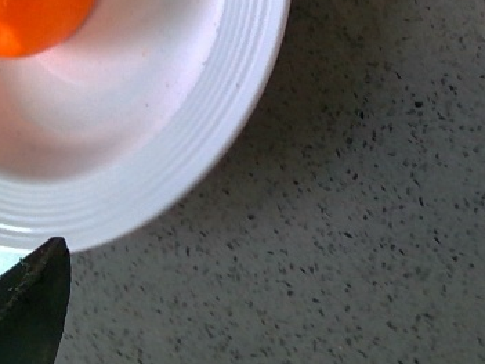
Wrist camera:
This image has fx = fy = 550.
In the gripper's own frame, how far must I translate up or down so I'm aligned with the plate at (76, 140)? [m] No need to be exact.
down 0.06 m
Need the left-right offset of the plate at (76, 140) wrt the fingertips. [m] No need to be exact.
left 0.09 m
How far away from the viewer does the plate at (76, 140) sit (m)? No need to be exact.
0.25 m
